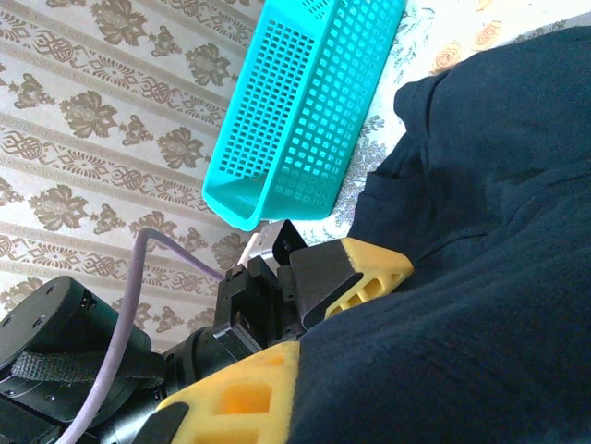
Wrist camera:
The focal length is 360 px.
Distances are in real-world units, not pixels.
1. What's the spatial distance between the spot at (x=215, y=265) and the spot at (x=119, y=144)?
10in.
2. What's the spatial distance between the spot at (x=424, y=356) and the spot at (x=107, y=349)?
6in.
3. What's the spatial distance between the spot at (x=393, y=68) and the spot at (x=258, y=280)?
13in.
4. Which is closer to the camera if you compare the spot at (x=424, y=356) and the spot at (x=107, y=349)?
The spot at (x=424, y=356).
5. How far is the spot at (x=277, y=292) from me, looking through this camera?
8in.
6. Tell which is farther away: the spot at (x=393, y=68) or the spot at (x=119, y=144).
The spot at (x=119, y=144).
